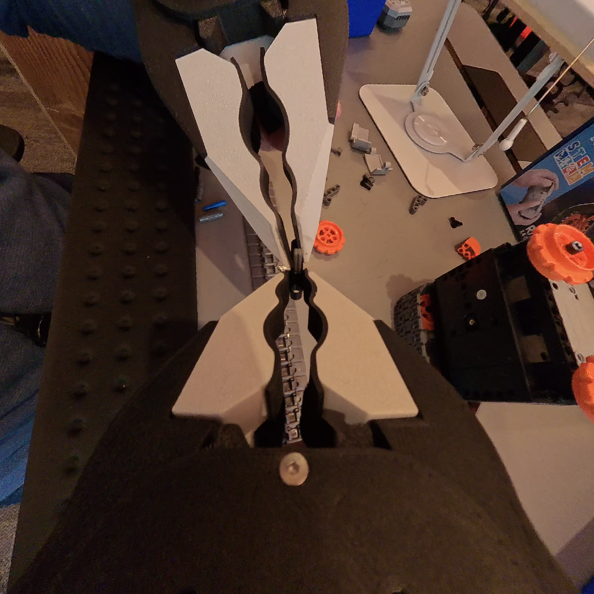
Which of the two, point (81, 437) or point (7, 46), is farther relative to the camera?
point (7, 46)

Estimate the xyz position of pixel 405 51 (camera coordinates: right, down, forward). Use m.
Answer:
(0.205, -0.465, 0.472)

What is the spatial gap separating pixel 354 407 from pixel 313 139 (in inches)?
4.42

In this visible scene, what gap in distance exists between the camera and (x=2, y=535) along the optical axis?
67.5cm

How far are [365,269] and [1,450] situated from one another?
396mm

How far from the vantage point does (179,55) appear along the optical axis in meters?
0.110

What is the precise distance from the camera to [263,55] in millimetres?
109

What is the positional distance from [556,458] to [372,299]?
0.237 meters

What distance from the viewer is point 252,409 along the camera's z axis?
0.068 meters

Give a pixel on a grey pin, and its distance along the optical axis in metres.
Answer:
[297,255], 0.127 metres

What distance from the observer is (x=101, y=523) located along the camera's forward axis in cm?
4.2

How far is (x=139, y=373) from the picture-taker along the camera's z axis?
0.178 meters

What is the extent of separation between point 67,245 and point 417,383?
260 millimetres

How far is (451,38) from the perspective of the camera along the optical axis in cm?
53.6

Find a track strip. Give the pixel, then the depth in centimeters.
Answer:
(290, 369), 21.6 centimeters

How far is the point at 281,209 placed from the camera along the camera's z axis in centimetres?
28.0

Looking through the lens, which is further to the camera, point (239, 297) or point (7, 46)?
point (7, 46)

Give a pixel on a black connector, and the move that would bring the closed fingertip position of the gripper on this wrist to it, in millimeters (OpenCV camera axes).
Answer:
[295,286], offset (-1, 9, -13)

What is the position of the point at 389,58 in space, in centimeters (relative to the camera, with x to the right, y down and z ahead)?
(16.6, -43.0, 45.0)

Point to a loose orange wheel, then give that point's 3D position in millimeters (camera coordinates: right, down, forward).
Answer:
(328, 236), at (35, -66, 274)

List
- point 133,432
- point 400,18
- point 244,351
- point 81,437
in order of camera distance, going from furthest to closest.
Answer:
point 400,18, point 81,437, point 244,351, point 133,432

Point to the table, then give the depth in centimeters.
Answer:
[369,266], 28.1 centimeters
